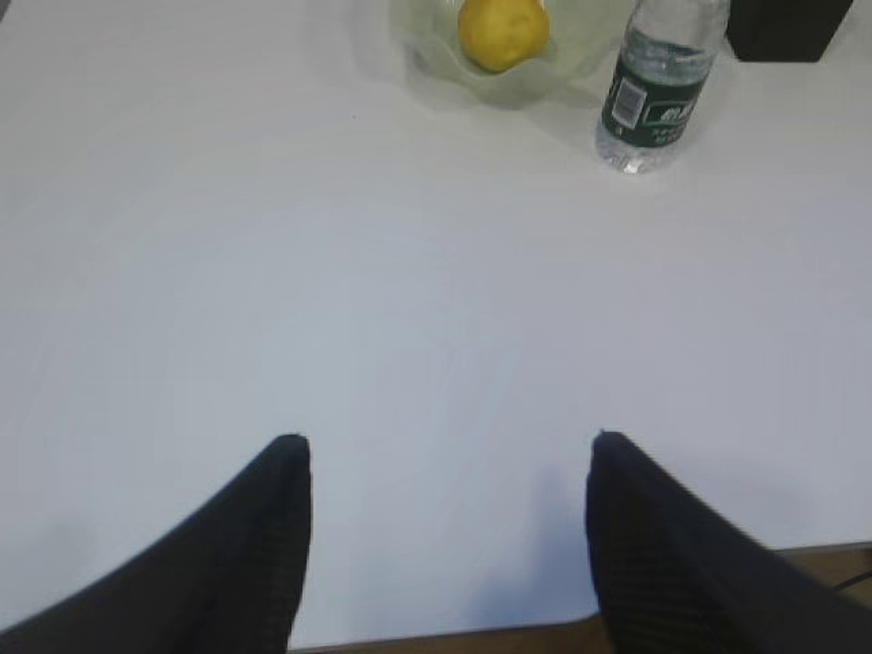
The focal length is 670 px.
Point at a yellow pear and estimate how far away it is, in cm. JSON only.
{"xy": [504, 33], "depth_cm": 52.4}
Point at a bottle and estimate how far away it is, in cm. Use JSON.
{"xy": [673, 37], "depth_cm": 41.4}
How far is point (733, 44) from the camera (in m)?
0.60
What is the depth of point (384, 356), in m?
0.40
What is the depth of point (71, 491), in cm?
35.0
